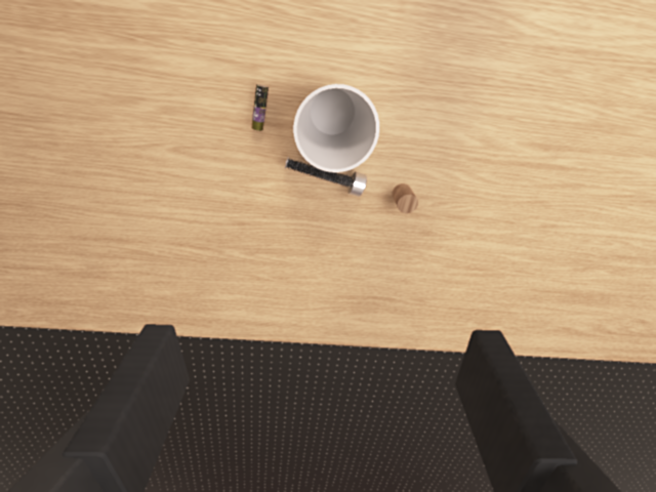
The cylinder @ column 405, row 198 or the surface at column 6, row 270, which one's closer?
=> The cylinder @ column 405, row 198.
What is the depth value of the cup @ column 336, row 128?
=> 42.8 cm.
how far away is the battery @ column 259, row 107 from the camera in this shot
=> 40.2 cm.
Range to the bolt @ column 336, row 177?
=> 44.4 cm.
